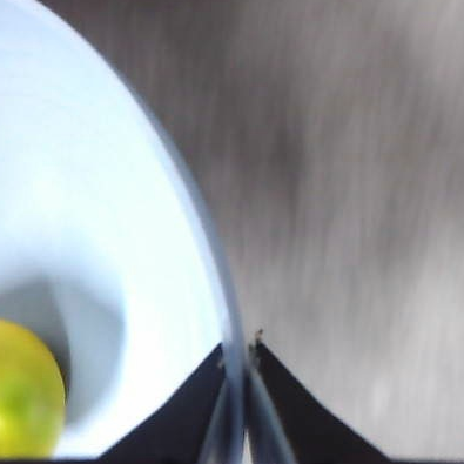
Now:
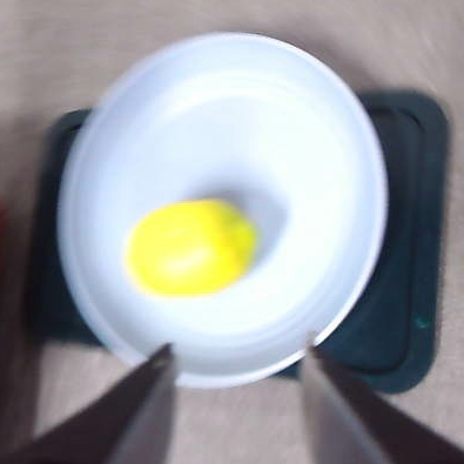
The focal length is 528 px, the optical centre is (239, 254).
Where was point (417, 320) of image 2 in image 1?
out of view
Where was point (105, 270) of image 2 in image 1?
out of view
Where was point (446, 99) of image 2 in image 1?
out of view
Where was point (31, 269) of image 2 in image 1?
out of view
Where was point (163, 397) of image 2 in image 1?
on the gripper
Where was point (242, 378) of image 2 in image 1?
out of view
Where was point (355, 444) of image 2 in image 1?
on the gripper
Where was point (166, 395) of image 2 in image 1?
on the gripper
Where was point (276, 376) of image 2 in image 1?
out of view
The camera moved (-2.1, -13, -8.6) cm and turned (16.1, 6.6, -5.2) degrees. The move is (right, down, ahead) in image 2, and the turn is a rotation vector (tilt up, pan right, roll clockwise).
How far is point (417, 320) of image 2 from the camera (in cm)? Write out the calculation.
In image 1: out of view, so can't triangulate
Depth ~ 26.7 cm
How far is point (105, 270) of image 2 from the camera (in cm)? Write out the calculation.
In image 1: out of view, so can't triangulate
Depth ~ 33.1 cm
